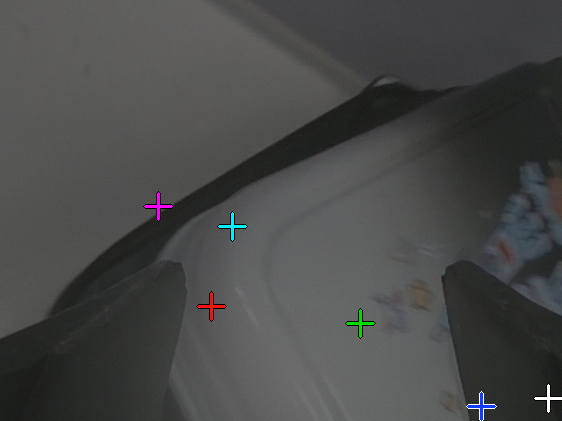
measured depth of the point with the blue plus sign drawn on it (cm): 11.4
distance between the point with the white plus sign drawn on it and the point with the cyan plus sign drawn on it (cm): 19.8
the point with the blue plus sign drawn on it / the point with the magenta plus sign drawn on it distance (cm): 39.4
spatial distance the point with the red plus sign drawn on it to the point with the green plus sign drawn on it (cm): 7.6
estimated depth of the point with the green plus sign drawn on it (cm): 27.8
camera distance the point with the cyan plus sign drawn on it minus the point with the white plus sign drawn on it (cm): 18.7
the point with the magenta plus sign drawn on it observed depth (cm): 47.9
